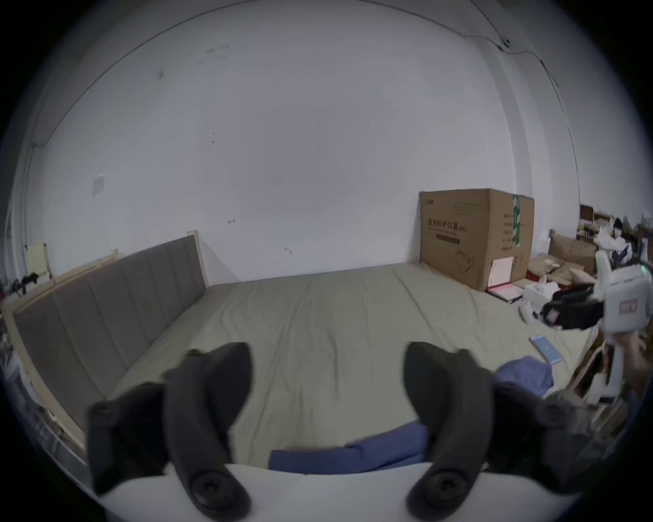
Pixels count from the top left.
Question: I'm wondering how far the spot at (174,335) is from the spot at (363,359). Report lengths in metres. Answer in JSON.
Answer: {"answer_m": 0.72}

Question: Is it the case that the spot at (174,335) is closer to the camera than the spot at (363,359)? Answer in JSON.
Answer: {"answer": false}

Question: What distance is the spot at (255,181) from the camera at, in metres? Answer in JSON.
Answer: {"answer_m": 1.05}

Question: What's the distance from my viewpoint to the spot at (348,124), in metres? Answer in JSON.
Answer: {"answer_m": 1.02}

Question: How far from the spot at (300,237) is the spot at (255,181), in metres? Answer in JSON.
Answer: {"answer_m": 0.45}

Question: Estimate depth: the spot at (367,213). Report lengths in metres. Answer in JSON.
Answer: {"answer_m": 1.20}

